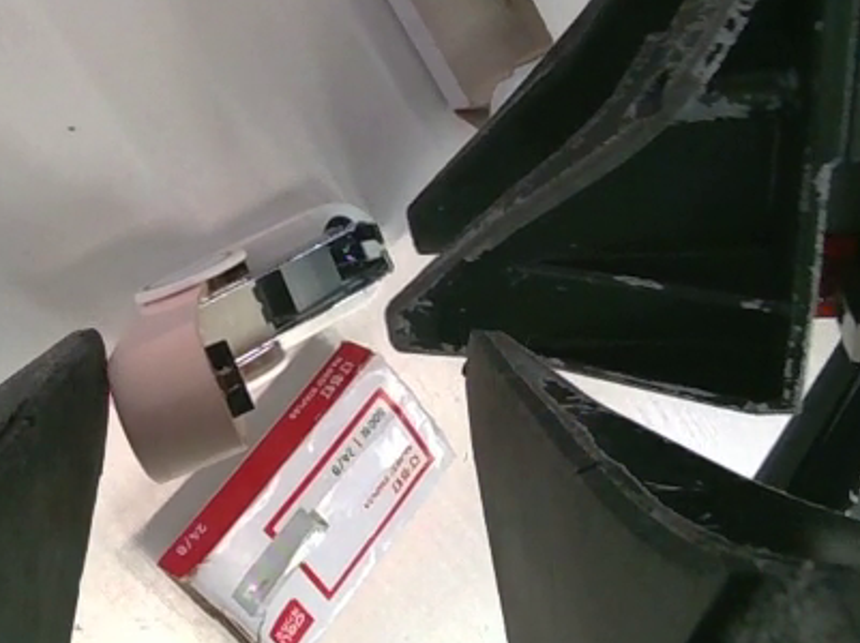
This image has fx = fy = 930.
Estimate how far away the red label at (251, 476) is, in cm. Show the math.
Actual size ≈ 6.6 cm
Opposite edges: (171, 572), (362, 347)
Apparent size = √((362 − 171)² + (572 − 347)²) = 295 px
Depth = focal length × actual size / apparent size = 930 × 6.6 / 295 = 20.8 cm
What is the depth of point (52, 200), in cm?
20.3
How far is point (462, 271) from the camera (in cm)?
18.6
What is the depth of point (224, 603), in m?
0.196
